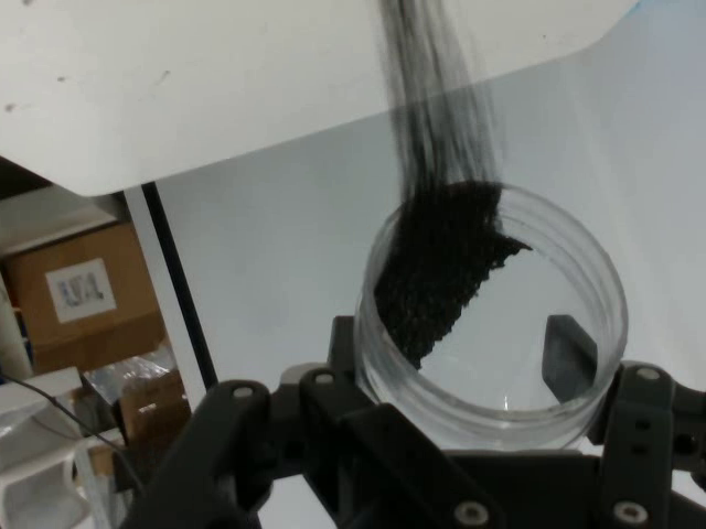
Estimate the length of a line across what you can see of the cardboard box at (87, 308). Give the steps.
Actual size ≈ 23.0 cm
Endpoints: (68, 240), (104, 364)
Size in the image = √((104 - 68)² + (364 - 240)²) = 129 px
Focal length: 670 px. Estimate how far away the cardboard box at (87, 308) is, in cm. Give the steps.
Distance from the camera = focal length · actual size / size in the image = 670 · 23.0 / 129 = 119.5 cm
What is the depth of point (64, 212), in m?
1.046
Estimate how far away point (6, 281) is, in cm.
118.7
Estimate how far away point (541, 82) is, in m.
1.010
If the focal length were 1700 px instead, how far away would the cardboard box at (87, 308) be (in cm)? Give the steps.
Distance from the camera = focal length · actual size / size in the image = 1700 · 23.0 / 129 = 303.1 cm
